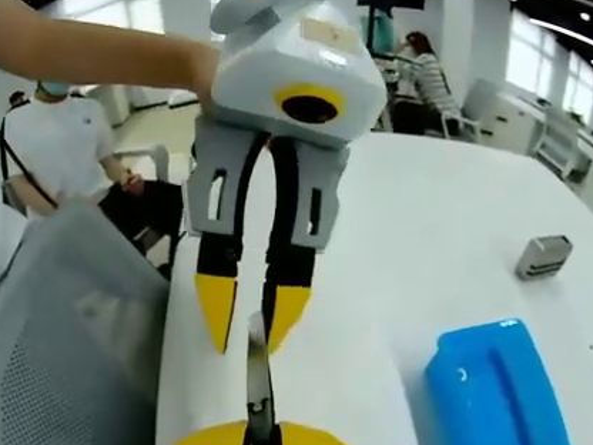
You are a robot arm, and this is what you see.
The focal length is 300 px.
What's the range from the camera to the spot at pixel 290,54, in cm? 9.7
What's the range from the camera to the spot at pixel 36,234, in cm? 20.0
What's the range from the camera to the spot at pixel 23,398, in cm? 13.1
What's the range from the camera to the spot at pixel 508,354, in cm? 25.0
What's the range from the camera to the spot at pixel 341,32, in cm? 11.5
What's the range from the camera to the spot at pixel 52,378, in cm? 16.7
